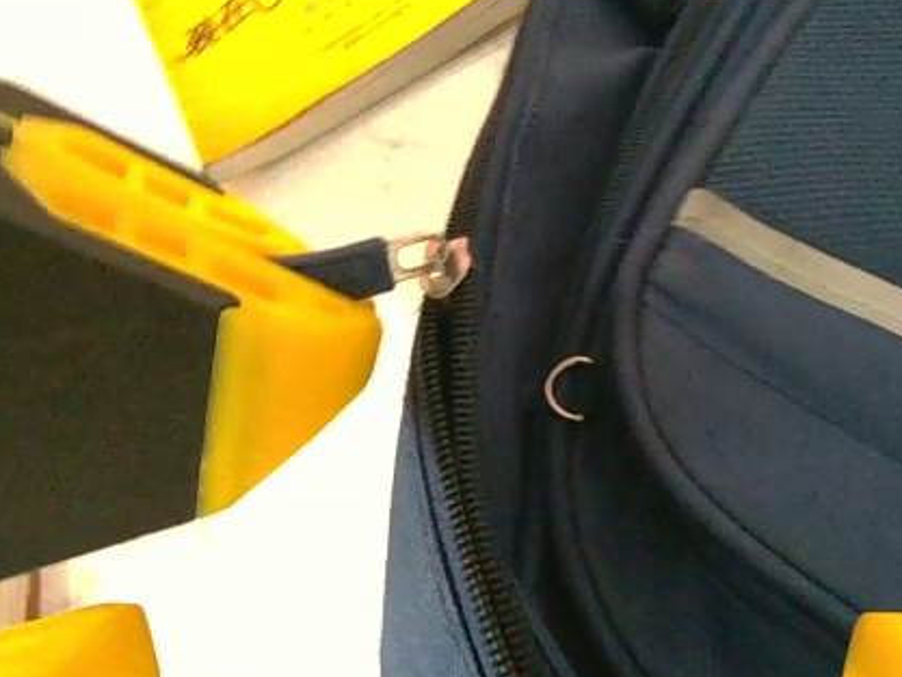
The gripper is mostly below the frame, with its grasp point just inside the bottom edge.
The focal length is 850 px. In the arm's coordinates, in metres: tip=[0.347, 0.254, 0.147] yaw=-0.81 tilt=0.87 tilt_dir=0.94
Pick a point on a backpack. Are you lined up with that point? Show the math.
Backpack: pixel (807, 349)
Going straight down, the gripper lands at: (548, 666)
Error right in the picture ≈ 0.045 m
Error up in the picture ≈ 0.054 m
Picture right, in the arm's axes = (cos(yaw), sin(yaw)) = (cos(-0.81), sin(-0.81)) = (0.689, -0.724)
Picture up, in the arm's axes = (-sin(yaw), cos(yaw)) = (0.724, 0.689)
Move = error right × picture right + error up × picture up = 0.045 × (0.689, -0.724) + 0.054 × (0.724, 0.689) = (0.070, 0.005) m
Target = tip + move = (0.347, 0.254) + (0.070, 0.005) = (0.417, 0.259) m
Length of the move = √(0.070² + 0.005²) = 0.070 m
Lined up (within 0.02 m)? 0.070 ≥ 0.02, so no
